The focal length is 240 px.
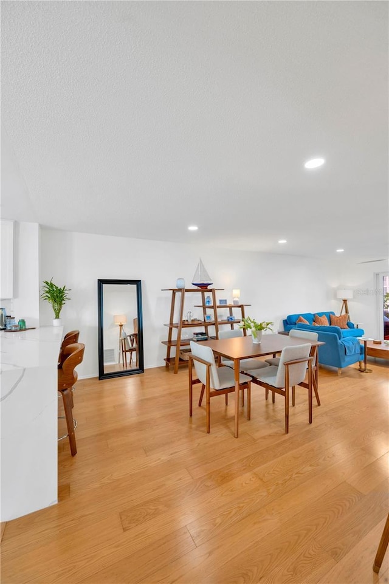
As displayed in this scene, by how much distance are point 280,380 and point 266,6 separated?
2.54 meters

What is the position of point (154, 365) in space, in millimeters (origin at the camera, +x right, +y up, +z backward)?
(-777, -1413, -4688)

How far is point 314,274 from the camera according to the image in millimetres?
7355

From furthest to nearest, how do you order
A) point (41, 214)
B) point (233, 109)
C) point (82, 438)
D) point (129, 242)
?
1. point (129, 242)
2. point (41, 214)
3. point (82, 438)
4. point (233, 109)

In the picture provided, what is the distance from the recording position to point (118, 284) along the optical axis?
170 inches

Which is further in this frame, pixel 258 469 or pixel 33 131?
pixel 258 469

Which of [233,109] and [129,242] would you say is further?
[129,242]

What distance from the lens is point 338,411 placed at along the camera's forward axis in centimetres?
285

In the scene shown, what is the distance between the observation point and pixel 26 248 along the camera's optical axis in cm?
336

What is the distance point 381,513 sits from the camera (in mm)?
1526

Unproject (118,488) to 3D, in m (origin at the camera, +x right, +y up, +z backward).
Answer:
(-0.55, -1.42, -1.76)

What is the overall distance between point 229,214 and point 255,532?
9.90 feet

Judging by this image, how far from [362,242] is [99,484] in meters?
5.85

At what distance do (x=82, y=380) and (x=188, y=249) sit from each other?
3.11 m

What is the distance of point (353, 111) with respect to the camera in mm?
1403

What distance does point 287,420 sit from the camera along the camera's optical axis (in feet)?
7.73

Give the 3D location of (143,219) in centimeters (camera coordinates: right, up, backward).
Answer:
(-71, 100, -338)

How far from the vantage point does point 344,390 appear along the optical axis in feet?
11.4

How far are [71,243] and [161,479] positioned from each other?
360 centimetres

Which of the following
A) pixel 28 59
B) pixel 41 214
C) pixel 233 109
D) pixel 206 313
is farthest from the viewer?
pixel 206 313

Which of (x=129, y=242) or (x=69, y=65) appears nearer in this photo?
(x=69, y=65)

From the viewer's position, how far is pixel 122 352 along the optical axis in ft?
14.0

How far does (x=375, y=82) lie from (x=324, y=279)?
7.21 metres
